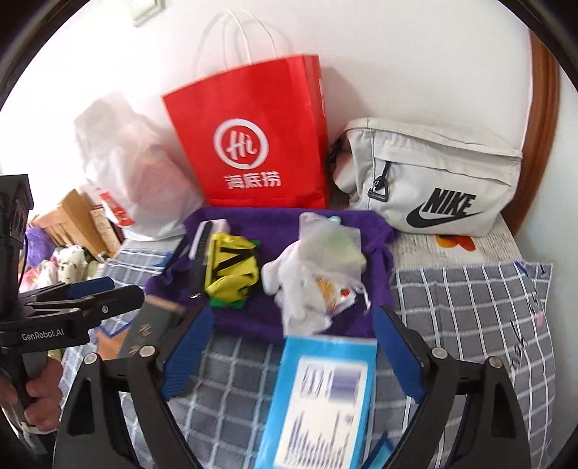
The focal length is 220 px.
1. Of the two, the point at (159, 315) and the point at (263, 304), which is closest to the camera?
Of the two, the point at (159, 315) and the point at (263, 304), the one nearest the camera is the point at (159, 315).
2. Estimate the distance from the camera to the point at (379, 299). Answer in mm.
In camera coordinates, the point at (379, 299) has a depth of 242 mm.
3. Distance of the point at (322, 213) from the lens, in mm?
The distance between the lens and the point at (322, 213) is 354 mm.
